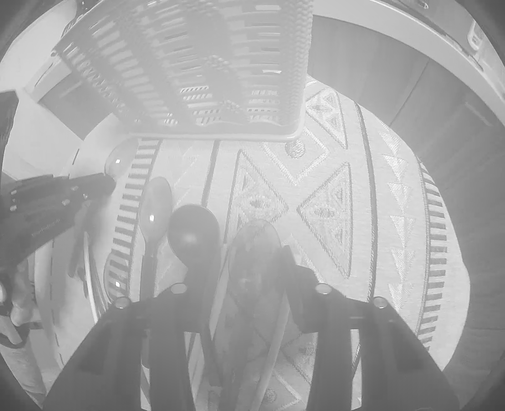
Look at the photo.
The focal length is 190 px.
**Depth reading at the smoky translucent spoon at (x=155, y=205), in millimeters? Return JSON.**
{"answer_mm": 148}

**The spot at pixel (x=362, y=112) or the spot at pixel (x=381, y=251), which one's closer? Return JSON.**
{"answer": "spot at pixel (x=381, y=251)"}

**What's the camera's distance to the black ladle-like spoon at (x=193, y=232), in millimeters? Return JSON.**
{"answer_mm": 121}

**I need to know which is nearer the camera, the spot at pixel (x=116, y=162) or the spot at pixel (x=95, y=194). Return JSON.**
{"answer": "spot at pixel (x=95, y=194)"}

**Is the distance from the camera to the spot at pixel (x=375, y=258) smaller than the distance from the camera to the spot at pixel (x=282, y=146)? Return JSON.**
{"answer": true}

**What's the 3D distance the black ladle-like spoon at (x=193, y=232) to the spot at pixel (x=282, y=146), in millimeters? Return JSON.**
{"answer_mm": 96}

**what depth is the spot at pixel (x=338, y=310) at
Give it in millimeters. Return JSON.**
{"answer_mm": 64}

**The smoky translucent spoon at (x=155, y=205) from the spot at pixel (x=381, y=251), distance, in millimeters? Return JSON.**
{"answer_mm": 184}

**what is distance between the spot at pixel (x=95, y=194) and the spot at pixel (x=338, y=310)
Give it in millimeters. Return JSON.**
{"answer_mm": 193}

